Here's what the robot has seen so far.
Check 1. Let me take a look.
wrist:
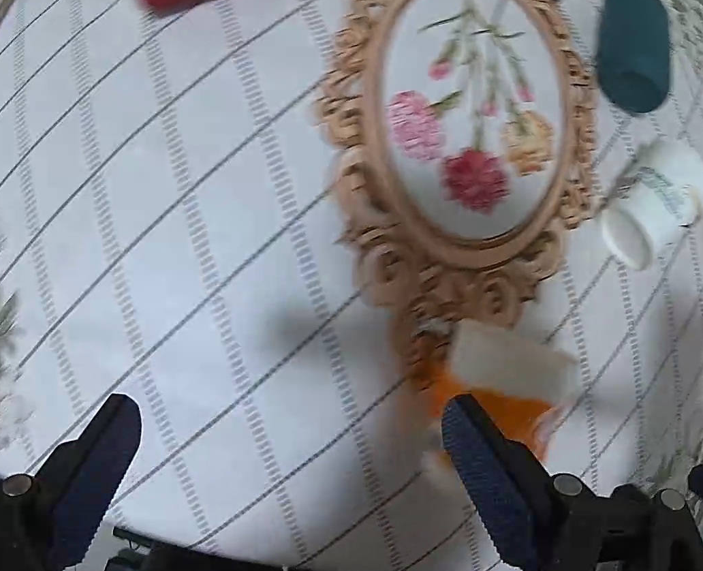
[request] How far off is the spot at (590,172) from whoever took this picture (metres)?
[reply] approximately 0.278 m
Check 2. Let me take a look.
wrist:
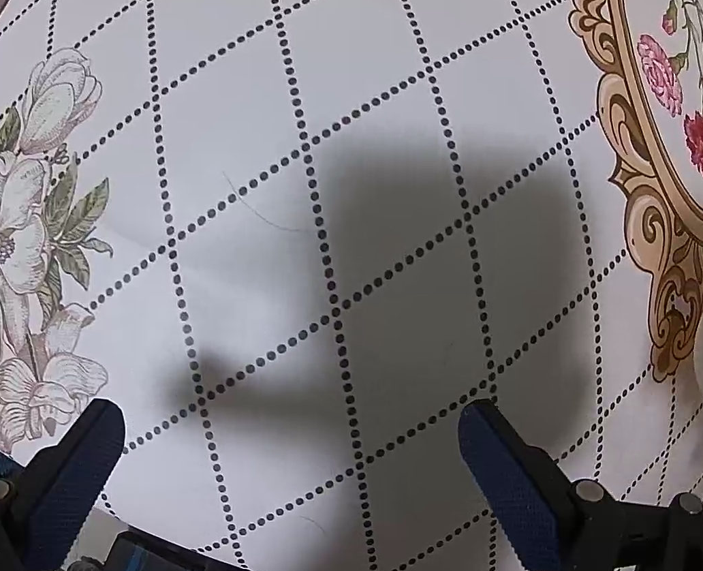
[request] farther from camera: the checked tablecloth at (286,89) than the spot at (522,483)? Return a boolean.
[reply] true
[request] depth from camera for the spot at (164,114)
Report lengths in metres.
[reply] approximately 0.148 m
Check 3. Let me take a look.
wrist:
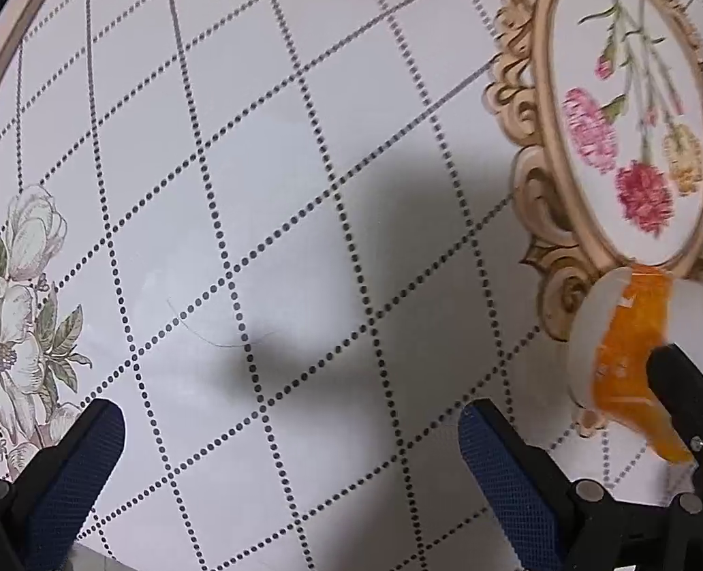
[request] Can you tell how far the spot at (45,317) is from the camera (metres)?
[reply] approximately 0.178 m
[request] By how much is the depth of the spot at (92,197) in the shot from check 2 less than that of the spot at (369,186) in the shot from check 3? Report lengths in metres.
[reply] 0.045 m
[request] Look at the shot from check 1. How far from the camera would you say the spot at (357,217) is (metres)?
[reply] approximately 0.251 m
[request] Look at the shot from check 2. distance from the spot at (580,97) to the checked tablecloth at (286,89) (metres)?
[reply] approximately 0.137 m
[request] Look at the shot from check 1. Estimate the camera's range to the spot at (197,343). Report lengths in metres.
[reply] approximately 0.235 m
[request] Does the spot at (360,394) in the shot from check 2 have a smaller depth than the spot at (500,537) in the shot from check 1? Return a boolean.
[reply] false
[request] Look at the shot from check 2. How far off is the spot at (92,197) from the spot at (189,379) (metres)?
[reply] approximately 0.085 m
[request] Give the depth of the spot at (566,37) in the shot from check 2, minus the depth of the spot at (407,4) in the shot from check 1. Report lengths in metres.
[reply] -0.101 m
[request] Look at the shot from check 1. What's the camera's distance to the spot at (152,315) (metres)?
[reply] approximately 0.232 m
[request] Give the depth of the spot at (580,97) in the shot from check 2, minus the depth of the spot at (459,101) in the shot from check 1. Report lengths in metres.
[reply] -0.101 m
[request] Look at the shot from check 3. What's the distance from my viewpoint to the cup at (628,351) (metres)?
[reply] approximately 0.144 m
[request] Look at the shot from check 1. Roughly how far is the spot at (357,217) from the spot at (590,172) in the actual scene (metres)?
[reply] approximately 0.191 m
